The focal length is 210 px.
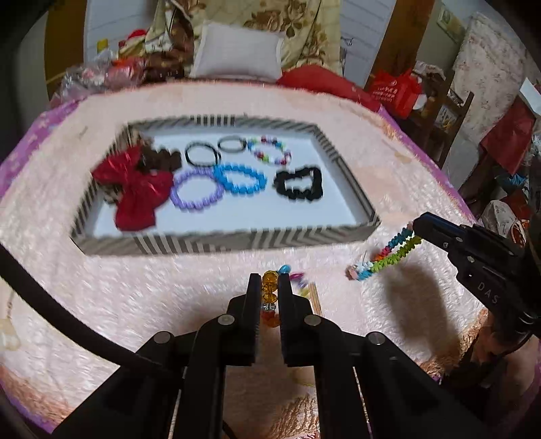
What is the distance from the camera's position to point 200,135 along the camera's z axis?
12.04 inches

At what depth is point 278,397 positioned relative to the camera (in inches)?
4.89

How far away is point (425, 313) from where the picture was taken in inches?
7.50

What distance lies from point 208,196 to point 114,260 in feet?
0.422

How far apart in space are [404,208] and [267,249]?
0.265 meters

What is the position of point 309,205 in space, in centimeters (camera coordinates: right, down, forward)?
(4.8, -2.6, 25.7)

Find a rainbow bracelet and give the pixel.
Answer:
(389, 255)

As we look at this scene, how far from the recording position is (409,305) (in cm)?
19.5

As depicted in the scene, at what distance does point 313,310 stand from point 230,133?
0.961 feet

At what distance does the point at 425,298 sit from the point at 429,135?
47.40 inches

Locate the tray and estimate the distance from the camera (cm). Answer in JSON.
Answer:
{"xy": [210, 240], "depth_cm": 17.0}

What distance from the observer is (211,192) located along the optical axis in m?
0.237

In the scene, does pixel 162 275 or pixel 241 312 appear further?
pixel 162 275

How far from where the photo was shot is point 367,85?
3.479 feet

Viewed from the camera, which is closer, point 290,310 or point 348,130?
point 290,310

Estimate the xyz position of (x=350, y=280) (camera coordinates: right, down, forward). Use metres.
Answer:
(0.084, 0.057, 0.203)

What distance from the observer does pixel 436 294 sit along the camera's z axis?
210mm

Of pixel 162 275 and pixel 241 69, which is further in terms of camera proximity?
pixel 241 69

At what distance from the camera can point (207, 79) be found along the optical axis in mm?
684
